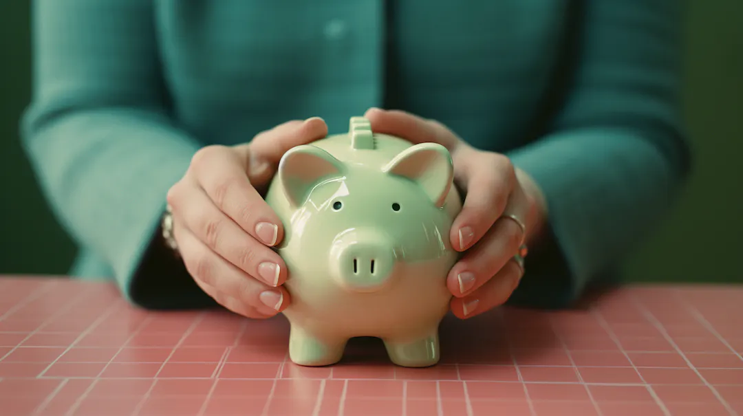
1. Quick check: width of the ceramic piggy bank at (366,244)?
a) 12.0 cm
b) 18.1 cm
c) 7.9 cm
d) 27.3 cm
a
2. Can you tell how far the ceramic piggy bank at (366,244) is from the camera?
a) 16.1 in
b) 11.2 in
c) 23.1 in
c
